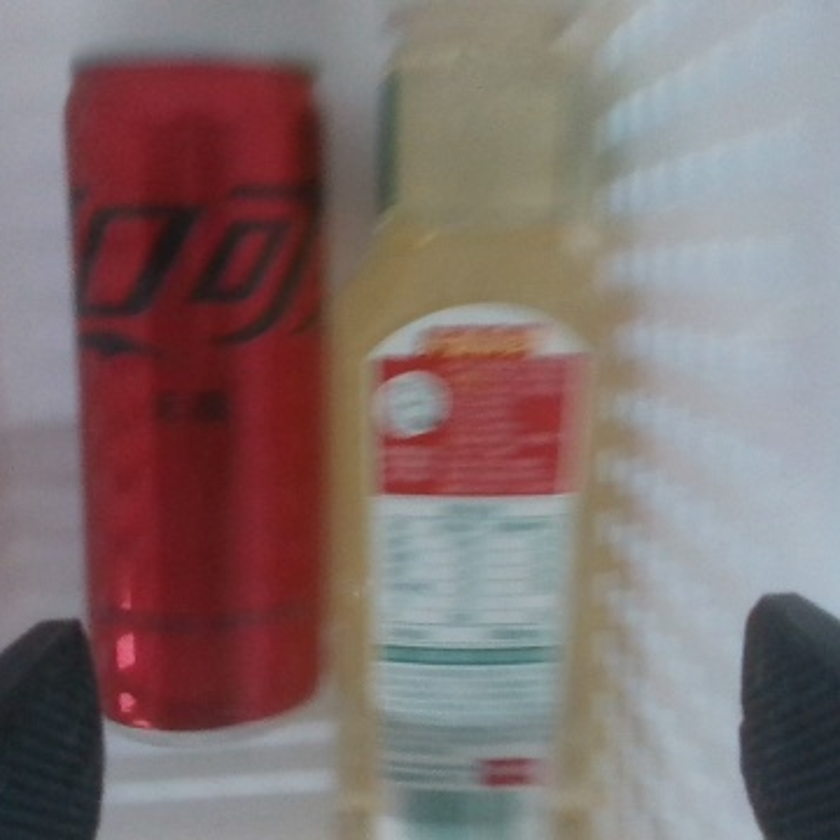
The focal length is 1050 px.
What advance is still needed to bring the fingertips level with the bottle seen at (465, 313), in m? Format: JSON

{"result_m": 0.096}

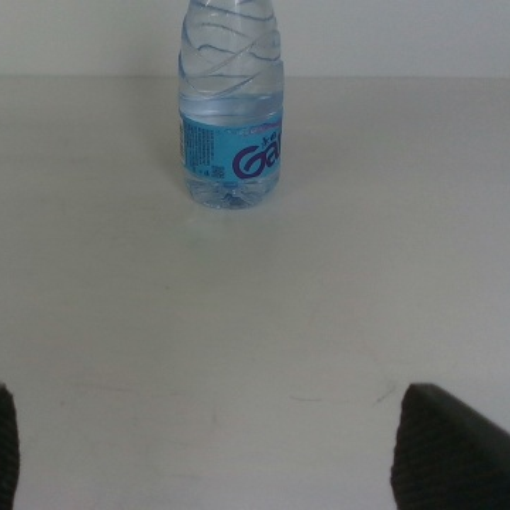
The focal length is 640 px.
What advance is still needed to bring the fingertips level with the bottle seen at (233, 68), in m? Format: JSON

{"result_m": 0.293}

